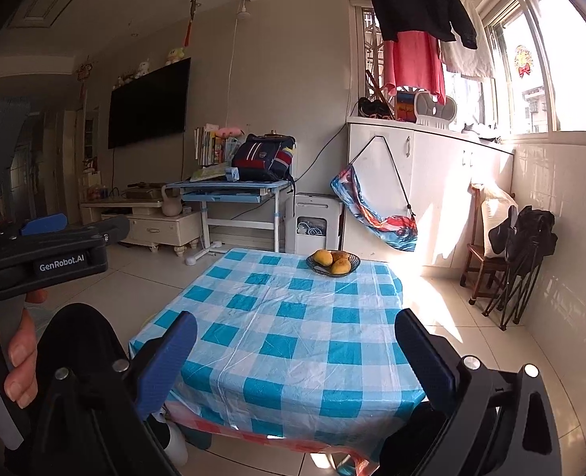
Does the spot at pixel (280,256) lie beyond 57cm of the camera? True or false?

true

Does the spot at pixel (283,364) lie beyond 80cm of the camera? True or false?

false

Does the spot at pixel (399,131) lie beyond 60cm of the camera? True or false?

true

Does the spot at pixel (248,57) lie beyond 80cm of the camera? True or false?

true

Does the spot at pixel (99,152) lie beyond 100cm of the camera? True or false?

true

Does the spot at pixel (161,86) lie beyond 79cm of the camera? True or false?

true

